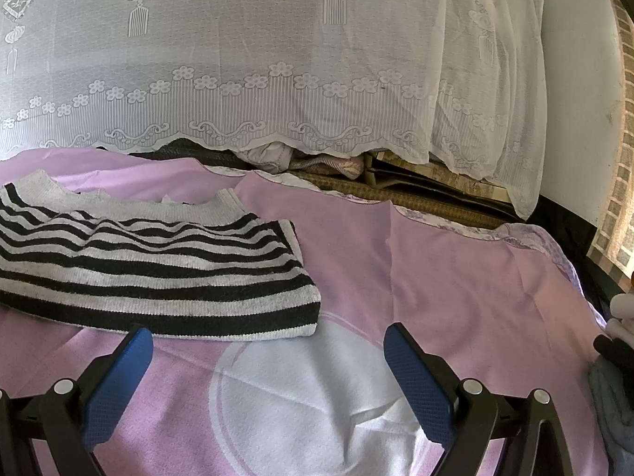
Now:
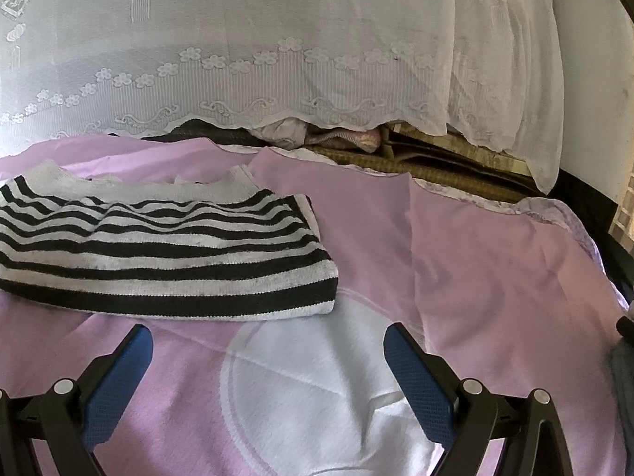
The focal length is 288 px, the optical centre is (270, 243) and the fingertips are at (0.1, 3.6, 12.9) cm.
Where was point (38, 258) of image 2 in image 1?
[29, 270]
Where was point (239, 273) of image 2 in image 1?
[226, 295]
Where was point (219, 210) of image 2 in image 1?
[206, 232]
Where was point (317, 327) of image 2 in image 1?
[300, 348]
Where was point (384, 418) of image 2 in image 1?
[364, 433]
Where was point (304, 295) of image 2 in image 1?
[288, 318]
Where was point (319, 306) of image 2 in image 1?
[302, 329]
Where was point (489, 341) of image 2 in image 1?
[466, 360]
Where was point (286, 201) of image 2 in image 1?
[270, 226]
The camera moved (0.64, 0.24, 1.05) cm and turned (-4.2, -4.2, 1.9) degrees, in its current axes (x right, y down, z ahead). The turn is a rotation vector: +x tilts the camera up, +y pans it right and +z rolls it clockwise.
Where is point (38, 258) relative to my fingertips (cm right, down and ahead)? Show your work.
Same point in image 1: (29, 270)
Lens distortion: too large to triangulate
Depth ~ 18.0 cm
Right of the camera ~ -19.3 cm
Down from the camera ~ 1.3 cm
Offset = (right, down, depth) - fingertips = (-19.3, 1.3, 18.0) - (0.1, 3.6, 12.9) = (-19.4, -2.3, 5.1) cm
Between the fingers? no
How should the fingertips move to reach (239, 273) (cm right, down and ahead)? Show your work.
Same point in image 1: (226, 295)
Lens distortion: small
Corrected for the turn = (226, 295) rotated by (4.2, 4.2, -1.9) degrees = (249, 274)
Shift in x = 249 - 239 = 10 px
Pixels from centre = 249 - 270 = -21 px
Depth = (focal length * move right - pixels from centre * move ahead) / shift = (288 * 0.64 - (-21) * 1.05) / 10 = (184.32 - (-22.05)) / 10 = 206.37 / 10 = 20.6 cm
Right of the camera = (x - centre x) * depth / focal length = (239 - 270) * 20.6 / 288 = -2.2 cm
Down from the camera = (y - centre y) * depth / focal length = (273 - 243) * 20.6 / 288 = 2.1 cm
Offset = (right, down, depth) - fingertips = (-2.2, 2.1, 20.6) - (0.1, 3.6, 12.9) = (-2.3, -1.5, 7.7) cm
Between the fingers? no
